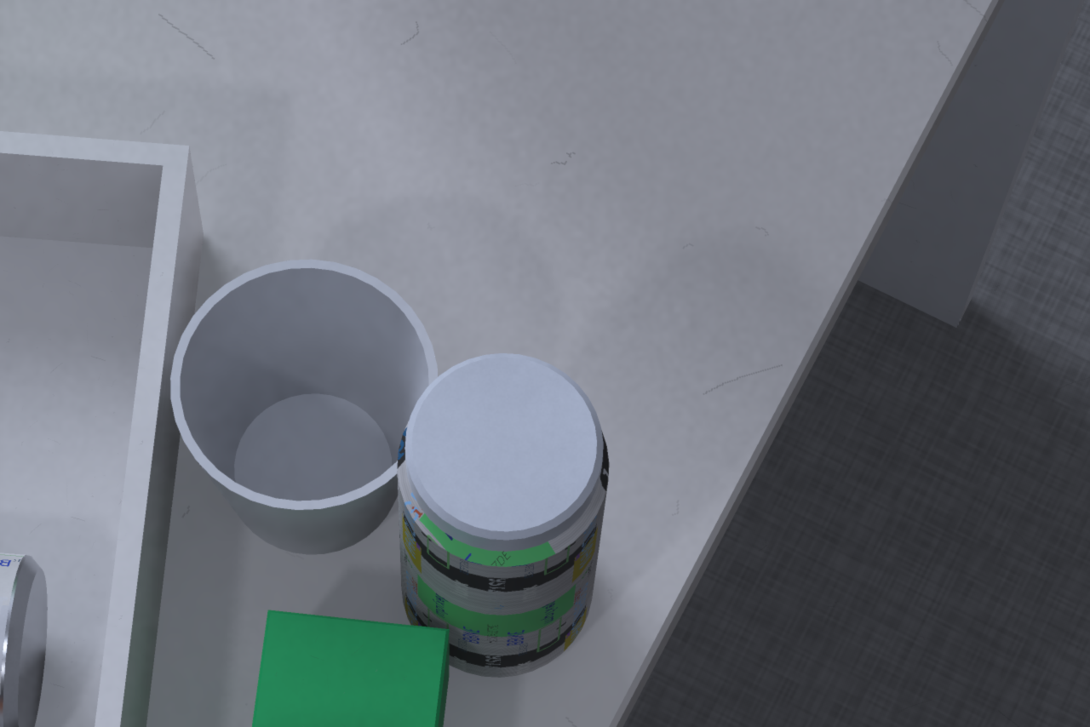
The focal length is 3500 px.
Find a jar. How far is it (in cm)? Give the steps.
Position in the image: (501, 512)
Endpoints: (399, 508), (602, 522)
Size in the image = √((602 - 399)² + (522 - 508)²) = 203 px
Real size ≈ 6.2 cm
Depth = focal length × real size / size in the image = 3500 × 6.2 / 203 = 106.9 cm
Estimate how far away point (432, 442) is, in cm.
104.3
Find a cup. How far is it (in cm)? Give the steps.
Position in the image: (302, 399)
Endpoints: (250, 530), (340, 264)
Size in the image = √((340 - 250)² + (530 - 264)²) = 281 px
Real size ≈ 9.6 cm
Depth = focal length × real size / size in the image = 3500 × 9.6 / 281 = 119.6 cm
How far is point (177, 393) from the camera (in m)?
1.112
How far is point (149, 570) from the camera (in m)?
1.134
